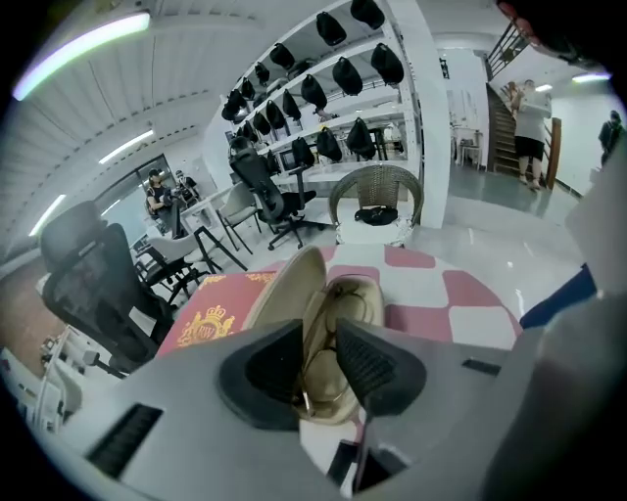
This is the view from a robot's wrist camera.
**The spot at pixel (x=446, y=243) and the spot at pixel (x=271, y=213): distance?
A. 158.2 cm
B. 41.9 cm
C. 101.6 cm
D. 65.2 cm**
A. 158.2 cm

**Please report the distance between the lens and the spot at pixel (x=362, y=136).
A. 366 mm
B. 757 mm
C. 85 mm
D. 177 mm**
B. 757 mm

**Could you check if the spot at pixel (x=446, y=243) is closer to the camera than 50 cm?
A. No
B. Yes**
A. No

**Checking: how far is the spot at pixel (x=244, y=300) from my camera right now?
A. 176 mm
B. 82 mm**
A. 176 mm

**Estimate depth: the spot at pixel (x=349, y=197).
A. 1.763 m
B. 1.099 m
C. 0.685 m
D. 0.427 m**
A. 1.763 m

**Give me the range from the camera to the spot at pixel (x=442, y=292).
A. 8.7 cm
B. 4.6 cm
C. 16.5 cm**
C. 16.5 cm

